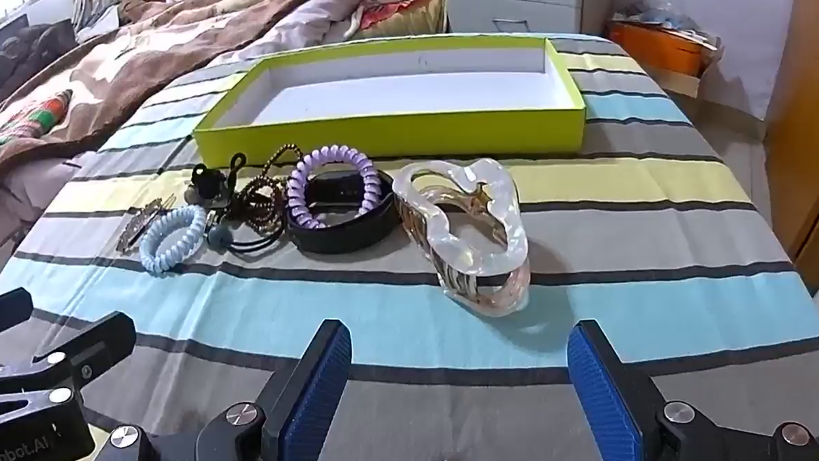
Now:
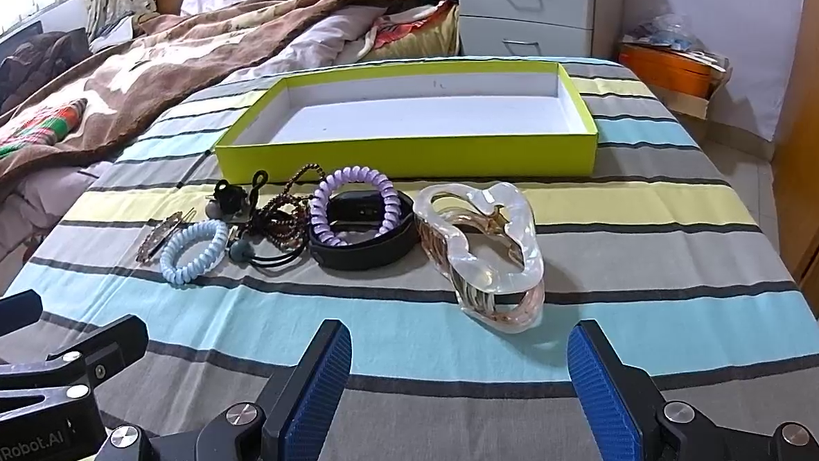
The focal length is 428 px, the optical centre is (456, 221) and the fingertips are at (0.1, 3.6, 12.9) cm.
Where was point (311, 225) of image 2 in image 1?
[289, 207]
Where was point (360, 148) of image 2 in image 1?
[342, 127]
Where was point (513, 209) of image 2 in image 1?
[496, 187]
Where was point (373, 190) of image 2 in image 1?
[353, 170]
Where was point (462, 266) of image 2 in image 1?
[442, 247]
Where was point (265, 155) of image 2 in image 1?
[246, 137]
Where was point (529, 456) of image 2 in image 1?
[516, 446]
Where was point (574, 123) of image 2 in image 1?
[562, 98]
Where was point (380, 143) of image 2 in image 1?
[363, 122]
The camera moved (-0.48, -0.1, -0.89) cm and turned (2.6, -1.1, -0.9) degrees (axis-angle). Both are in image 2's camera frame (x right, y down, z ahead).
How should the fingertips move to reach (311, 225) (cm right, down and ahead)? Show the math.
Same point in image 1: (289, 207)
Lens distortion: too large to triangulate
Depth by eye ≈ 23.4 cm
Right of the camera ≈ -8.2 cm
Down from the camera ≈ 0.2 cm
From the fingertips = (right, down, depth) − fingertips = (-8.2, 0.2, 23.4) − (0.1, 3.6, 12.9) = (-8.3, -3.4, 10.5) cm
Would closing now pinch that exact spot? no
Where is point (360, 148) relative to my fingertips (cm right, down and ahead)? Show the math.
Same point in image 1: (342, 127)
Lens distortion: small
With the camera's turn undone = (342, 127) rotated by (-2.6, 1.1, 0.9) degrees = (353, 146)
Shift in x = 353 − 360 = -7 px, too small to triangulate
Depth by eye ≈ 27.5 cm
Right of the camera ≈ -6.3 cm
Down from the camera ≈ -4.9 cm
From the fingertips = (right, down, depth) − fingertips = (-6.3, -4.9, 27.5) − (0.1, 3.6, 12.9) = (-6.4, -8.5, 14.6) cm
Would closing now pinch that exact spot? no
